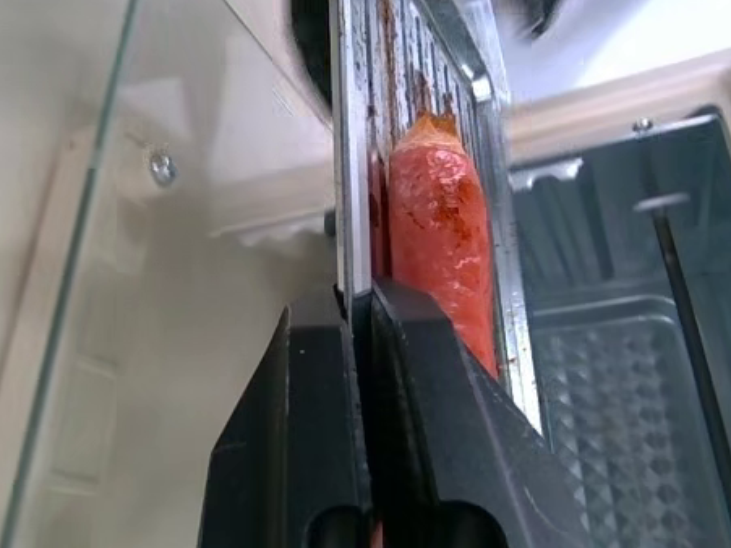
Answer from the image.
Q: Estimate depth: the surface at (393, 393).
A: 7.1 cm from the camera.
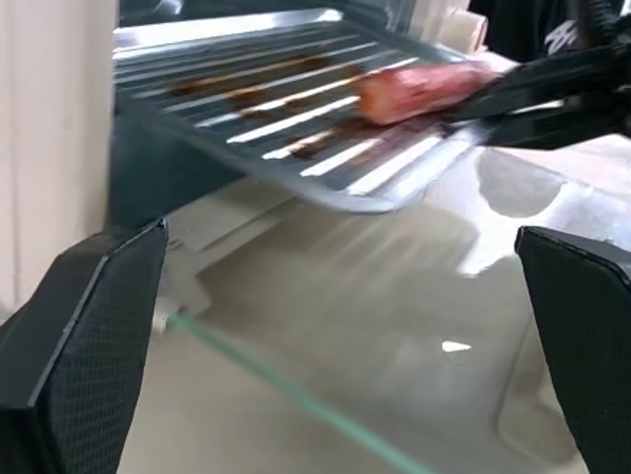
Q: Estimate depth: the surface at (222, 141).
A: 16.5 cm from the camera.
